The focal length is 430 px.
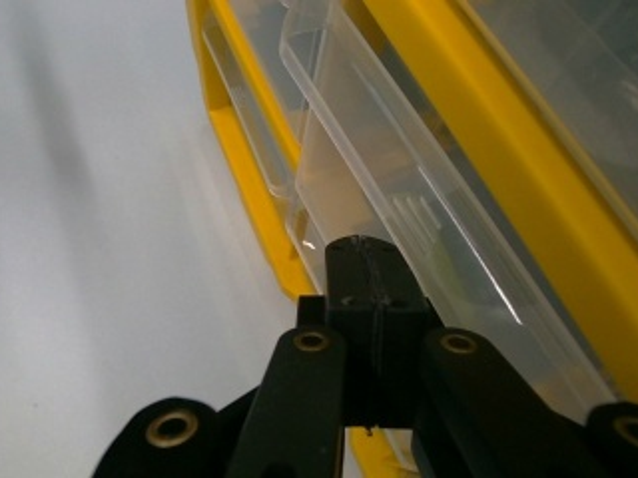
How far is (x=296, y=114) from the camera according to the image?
0.182 m

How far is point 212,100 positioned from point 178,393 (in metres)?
0.188

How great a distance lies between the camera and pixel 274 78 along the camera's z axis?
190mm

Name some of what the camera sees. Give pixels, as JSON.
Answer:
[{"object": "clear drawer", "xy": [373, 170]}]

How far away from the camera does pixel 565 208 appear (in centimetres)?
6.8

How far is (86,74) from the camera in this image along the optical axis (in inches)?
12.90

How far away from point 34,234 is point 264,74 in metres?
0.189

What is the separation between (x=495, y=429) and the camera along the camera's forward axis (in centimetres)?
5.6

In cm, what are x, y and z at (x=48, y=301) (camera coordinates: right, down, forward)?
(-16.2, 3.8, 25.7)

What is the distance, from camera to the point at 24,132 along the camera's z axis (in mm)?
300

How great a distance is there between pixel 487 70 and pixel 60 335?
0.264 meters

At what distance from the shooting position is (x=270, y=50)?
7.67 inches

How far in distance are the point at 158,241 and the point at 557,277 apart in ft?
0.834

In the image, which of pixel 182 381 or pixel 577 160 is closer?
pixel 577 160

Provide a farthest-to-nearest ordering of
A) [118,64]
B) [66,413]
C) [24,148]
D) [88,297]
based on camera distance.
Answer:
[118,64]
[24,148]
[88,297]
[66,413]

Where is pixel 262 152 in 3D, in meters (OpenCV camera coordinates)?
(-0.026, -0.040, 0.202)

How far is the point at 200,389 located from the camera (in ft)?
0.815

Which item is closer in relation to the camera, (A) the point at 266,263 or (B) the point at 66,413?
(B) the point at 66,413
